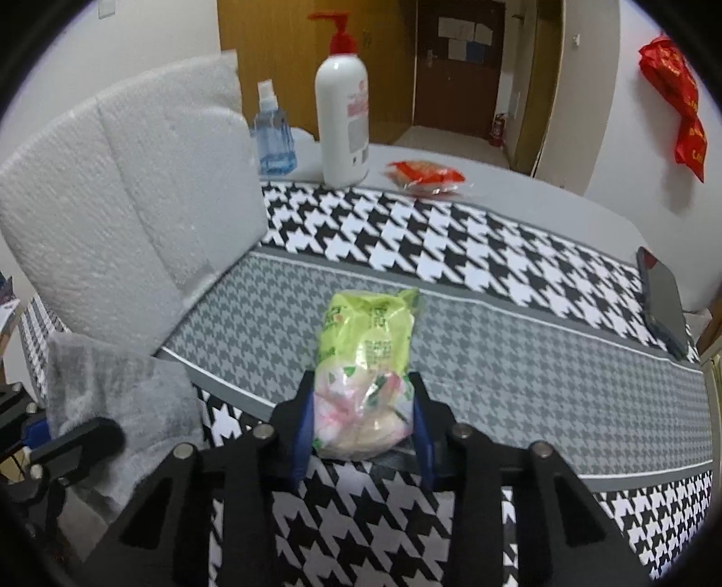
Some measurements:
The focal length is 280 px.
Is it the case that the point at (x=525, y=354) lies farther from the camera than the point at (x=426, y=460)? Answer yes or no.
yes
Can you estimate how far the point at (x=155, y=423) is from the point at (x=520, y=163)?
Measured in 3D, the distance from the point at (x=520, y=163) to the point at (x=155, y=423) is 288.1 cm.
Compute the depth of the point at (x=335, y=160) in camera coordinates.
The estimated depth of the point at (x=335, y=160) from the camera is 25.2 cm.
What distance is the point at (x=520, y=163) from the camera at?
The distance from the camera to the point at (x=520, y=163) is 203.8 cm.
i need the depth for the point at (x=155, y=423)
In this image, the depth of the point at (x=155, y=423) is roughly 8.6 cm.
